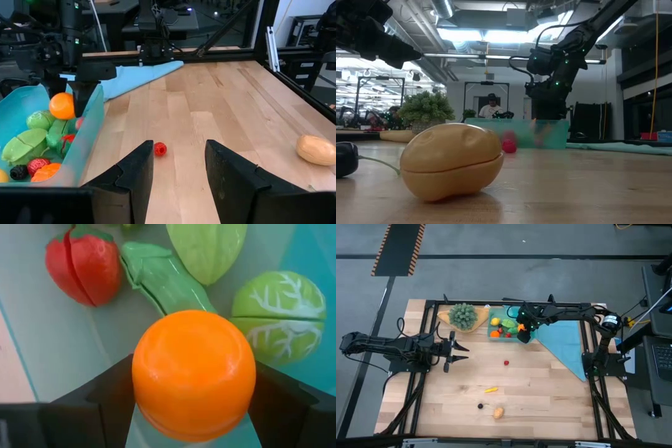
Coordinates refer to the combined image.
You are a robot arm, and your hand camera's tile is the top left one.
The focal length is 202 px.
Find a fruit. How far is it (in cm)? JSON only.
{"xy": [63, 106], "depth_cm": 35.2}
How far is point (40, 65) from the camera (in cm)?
32.3
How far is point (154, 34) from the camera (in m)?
0.662
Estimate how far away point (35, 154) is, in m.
0.321
